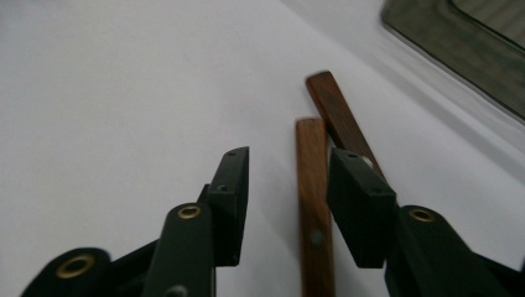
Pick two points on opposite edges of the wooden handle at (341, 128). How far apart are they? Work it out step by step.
True size ≈ 1.4 cm
Endpoints: (331, 134), (355, 122)
Size in the image = √((355 − 331)² + (134 − 122)²) = 27 px
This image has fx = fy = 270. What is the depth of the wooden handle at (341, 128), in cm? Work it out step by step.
Distance = focal length × true size / size in the image = 270 × 1.4 / 27 = 14.0 cm
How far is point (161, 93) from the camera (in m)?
0.168
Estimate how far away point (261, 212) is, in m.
0.133
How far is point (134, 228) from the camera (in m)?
0.133
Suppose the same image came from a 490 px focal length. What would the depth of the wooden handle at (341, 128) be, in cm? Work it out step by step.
Distance = focal length × true size / size in the image = 490 × 1.4 / 27 = 25.4 cm
